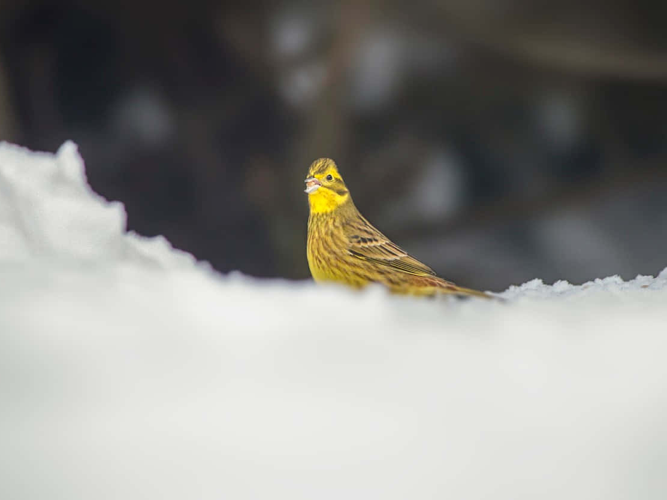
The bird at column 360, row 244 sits 31 inches from the camera.
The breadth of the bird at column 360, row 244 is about 2 inches.
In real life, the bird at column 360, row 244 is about 6 inches long.
